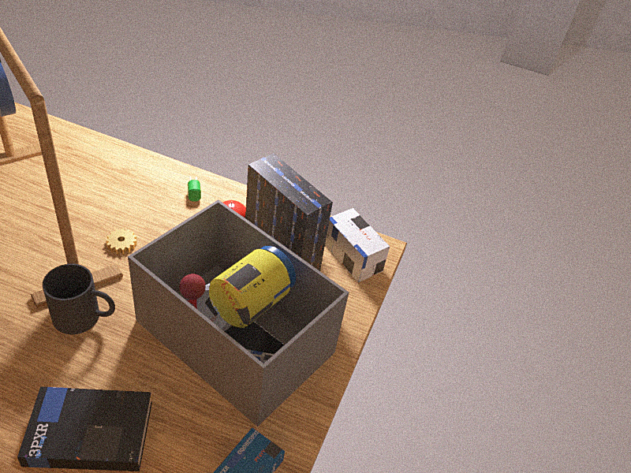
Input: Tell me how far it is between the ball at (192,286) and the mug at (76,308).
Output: 0.21 metres
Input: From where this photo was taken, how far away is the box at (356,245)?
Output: 1.25 metres
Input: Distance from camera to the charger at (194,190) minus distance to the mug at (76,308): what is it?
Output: 0.29 metres
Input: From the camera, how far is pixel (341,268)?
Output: 1.31 metres
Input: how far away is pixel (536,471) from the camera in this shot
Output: 2.01 metres
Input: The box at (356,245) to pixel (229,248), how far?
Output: 0.24 metres
